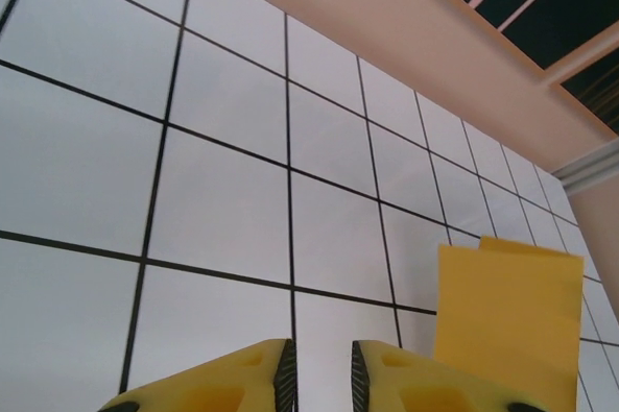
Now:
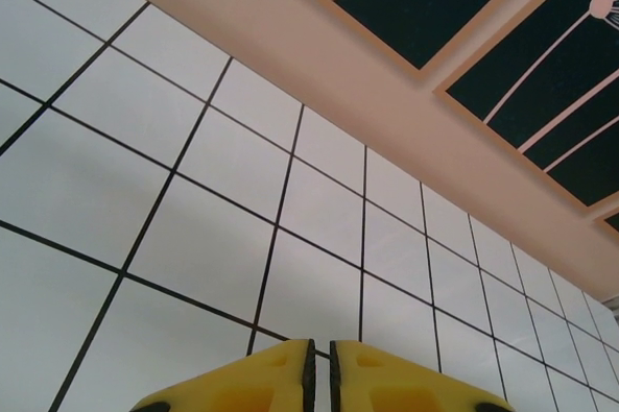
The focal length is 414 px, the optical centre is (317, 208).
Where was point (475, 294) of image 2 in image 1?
[425, 180]
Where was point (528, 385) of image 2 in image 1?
hidden
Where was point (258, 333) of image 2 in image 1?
[154, 264]
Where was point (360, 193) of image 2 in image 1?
[283, 74]
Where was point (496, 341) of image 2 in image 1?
[449, 229]
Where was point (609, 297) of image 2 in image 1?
[558, 167]
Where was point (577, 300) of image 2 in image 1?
[529, 174]
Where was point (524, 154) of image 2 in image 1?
[476, 10]
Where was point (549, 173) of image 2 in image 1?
[504, 32]
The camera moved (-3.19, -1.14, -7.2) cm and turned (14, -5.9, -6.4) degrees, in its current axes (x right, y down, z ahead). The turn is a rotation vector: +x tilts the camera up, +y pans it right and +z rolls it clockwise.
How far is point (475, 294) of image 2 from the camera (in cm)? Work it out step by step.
Same point in image 1: (425, 180)
Lens distortion: small
With the camera's turn undone = (425, 180) rotated by (-14, 5.9, 6.4) degrees = (471, 298)
Shift in x = 471 - 475 = -4 px, too small to triangulate
Depth: about 50.8 cm
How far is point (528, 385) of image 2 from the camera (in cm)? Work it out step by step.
Same point in image 1: hidden, so can't triangulate
Depth: about 47.3 cm
